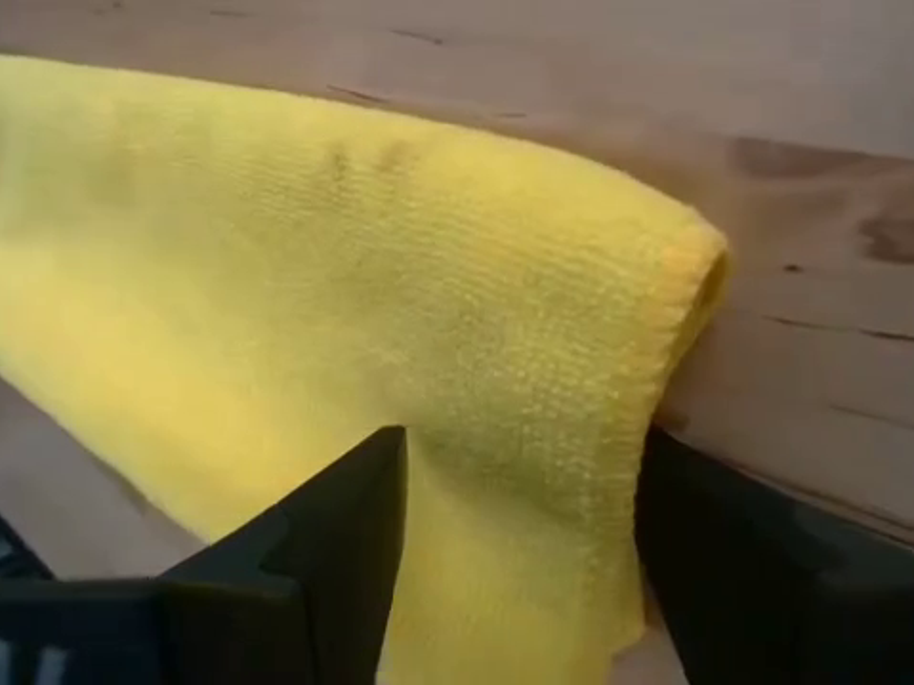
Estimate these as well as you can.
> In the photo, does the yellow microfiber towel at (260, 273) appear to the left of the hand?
Yes
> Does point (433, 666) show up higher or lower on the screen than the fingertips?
Lower
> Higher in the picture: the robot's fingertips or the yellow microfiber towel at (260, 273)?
The yellow microfiber towel at (260, 273)
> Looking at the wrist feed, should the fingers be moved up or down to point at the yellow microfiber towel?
Up
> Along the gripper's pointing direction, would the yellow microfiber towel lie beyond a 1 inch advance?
Yes
